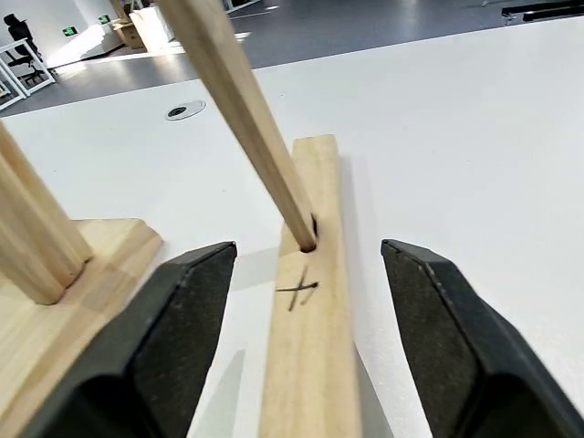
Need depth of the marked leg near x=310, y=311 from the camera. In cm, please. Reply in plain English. In camera coordinates, the marked leg near x=310, y=311 has a depth of 11.8 centimetres.
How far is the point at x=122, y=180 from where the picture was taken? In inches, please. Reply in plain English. Measured from the camera, the point at x=122, y=180 is 12.2 inches away.
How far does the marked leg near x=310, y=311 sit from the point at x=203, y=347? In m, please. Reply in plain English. The distance of the point at x=203, y=347 from the marked leg near x=310, y=311 is about 0.054 metres.
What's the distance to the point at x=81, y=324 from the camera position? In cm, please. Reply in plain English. From the lens, the point at x=81, y=324 is about 16.2 centimetres away.
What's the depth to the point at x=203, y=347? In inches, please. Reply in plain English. Along the camera's viewing axis, the point at x=203, y=347 is 2.9 inches out.
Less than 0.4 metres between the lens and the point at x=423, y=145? yes
